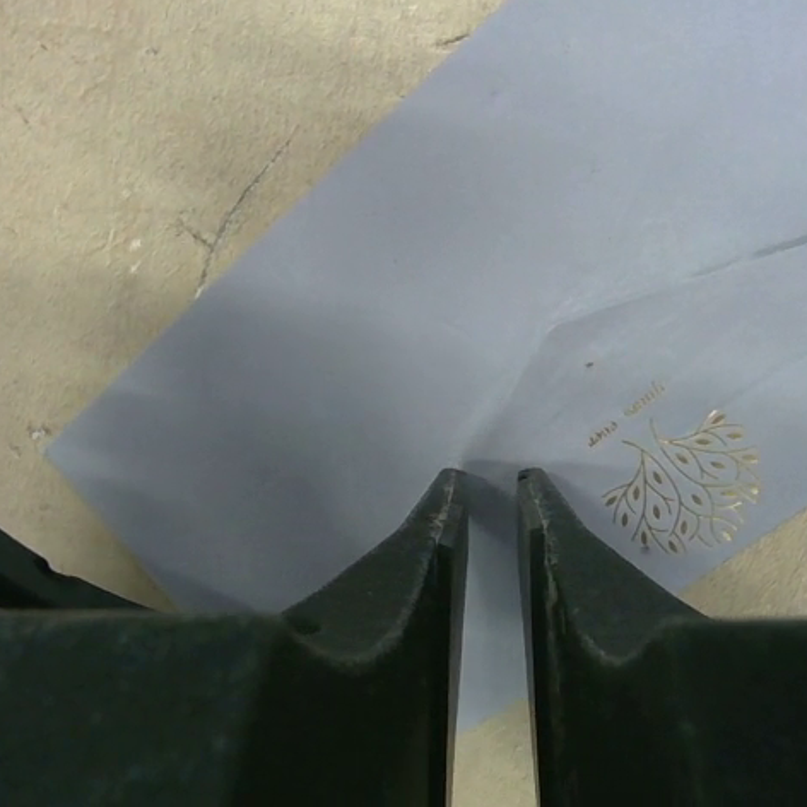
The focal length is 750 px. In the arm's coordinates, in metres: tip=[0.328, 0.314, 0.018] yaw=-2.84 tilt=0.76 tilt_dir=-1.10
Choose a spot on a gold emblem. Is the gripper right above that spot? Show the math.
Gold emblem: pixel (691, 489)
Spot straight below the gripper: (498, 527)
Offset right in the picture ≈ 0.040 m
Offset up in the picture ≈ 0.010 m
Picture right, in the arm's axes = (cos(yaw), sin(yaw)) = (cos(-2.84), sin(-2.84)) = (-0.955, -0.297)
Picture up, in the arm's axes = (-sin(yaw), cos(yaw)) = (0.297, -0.955)
Move = offset right * picture right + offset up * picture up = 0.040 * (-0.955, -0.297) + 0.010 * (0.297, -0.955) = (-0.035, -0.021) m
Goal = tip + move = (0.328, 0.314) + (-0.035, -0.021) = (0.293, 0.293) m
Distance to move = sqrt((-0.035)^2 + (-0.021)^2) = 0.041 m
Lined up (within 0.02 m)? 0.041 >= 0.02, so no
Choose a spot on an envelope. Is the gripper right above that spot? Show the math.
Envelope: pixel (725, 216)
Spot straight below the gripper: (498, 527)
Offset right in the picture ≈ 0.044 m
Offset up in the picture ≈ 0.062 m
Picture right, in the arm's axes = (cos(yaw), sin(yaw)) = (cos(-2.84), sin(-2.84)) = (-0.955, -0.297)
Picture up, in the arm's axes = (-sin(yaw), cos(yaw)) = (0.297, -0.955)
Move = offset right * picture right + offset up * picture up = 0.044 * (-0.955, -0.297) + 0.062 * (0.297, -0.955) = (-0.024, -0.072) m
Goal = tip + move = (0.328, 0.314) + (-0.024, -0.072) = (0.304, 0.242) m
Distance to move = sqrt((-0.024)^2 + (-0.072)^2) = 0.076 m
Lined up (within 0.02 m)? 0.076 >= 0.02, so no
